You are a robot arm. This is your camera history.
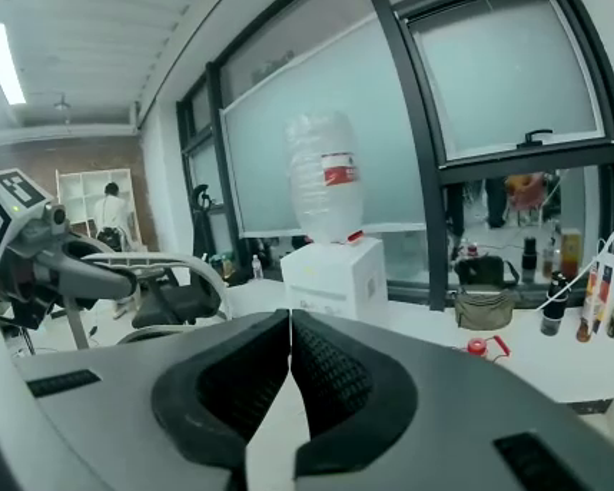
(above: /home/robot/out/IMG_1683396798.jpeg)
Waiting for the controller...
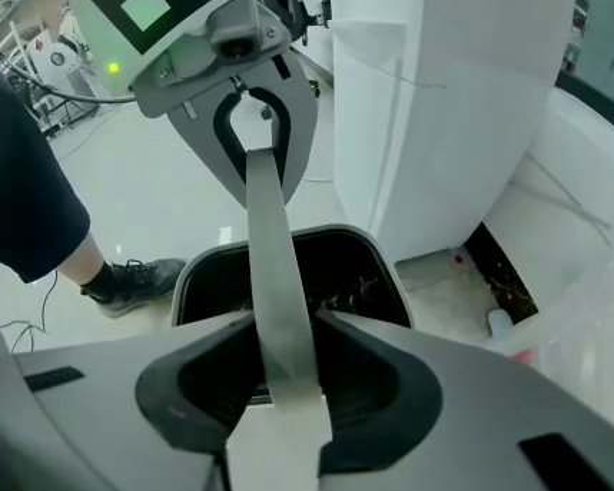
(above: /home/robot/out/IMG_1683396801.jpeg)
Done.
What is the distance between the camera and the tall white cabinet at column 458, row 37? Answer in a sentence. The range from the camera to the tall white cabinet at column 458, row 37 is 13 cm.
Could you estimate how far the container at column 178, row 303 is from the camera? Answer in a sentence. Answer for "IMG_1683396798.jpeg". The container at column 178, row 303 is at a depth of 128 cm.
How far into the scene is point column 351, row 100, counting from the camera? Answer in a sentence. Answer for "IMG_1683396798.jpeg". In camera coordinates, point column 351, row 100 has a depth of 108 cm.
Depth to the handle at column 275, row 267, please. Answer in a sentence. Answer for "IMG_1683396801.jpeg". The handle at column 275, row 267 is at a depth of 11 cm.
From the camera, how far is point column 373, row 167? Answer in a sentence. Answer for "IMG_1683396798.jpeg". Looking through the camera, point column 373, row 167 is about 114 cm away.
